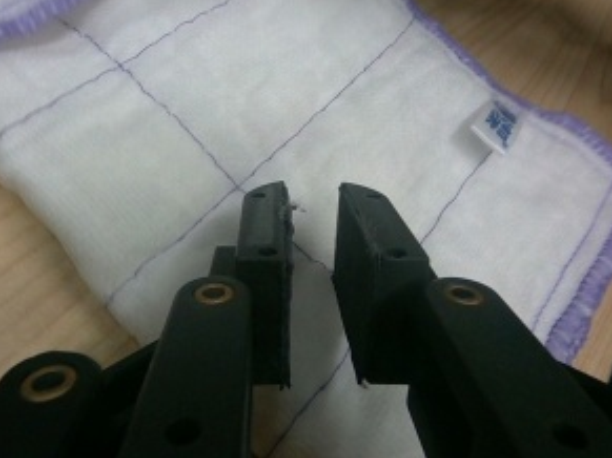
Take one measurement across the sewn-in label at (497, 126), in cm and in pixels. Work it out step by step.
True size: about 1.6 cm
Endpoints: (480, 109), (513, 141)
Size in the image = sqrt((513 - 480)^2 + (141 - 109)^2) = 46 px
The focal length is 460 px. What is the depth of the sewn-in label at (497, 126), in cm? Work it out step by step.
Depth = focal length * true size / size in the image = 460 * 1.6 / 46 = 16.0 cm
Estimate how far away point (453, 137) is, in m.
0.153
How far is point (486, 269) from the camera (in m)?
0.131
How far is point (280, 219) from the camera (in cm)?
8.7
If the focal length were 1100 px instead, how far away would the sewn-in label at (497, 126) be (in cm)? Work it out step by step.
Depth = focal length * true size / size in the image = 1100 * 1.6 / 46 = 38.3 cm
